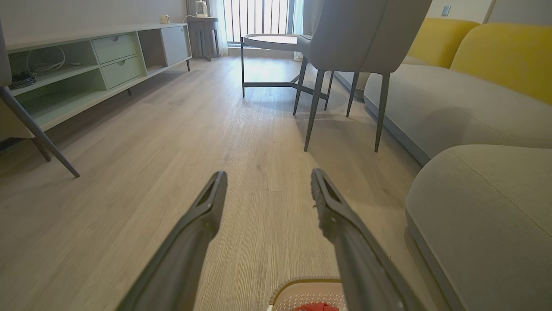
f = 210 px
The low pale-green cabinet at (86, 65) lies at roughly 122 centimeters from the camera.
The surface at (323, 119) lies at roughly 148 centimeters from the camera.
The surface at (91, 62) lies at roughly 122 centimeters from the camera.
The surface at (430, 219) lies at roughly 54 centimeters from the camera.
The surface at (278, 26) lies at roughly 364 centimeters from the camera.
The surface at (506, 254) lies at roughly 35 centimeters from the camera.
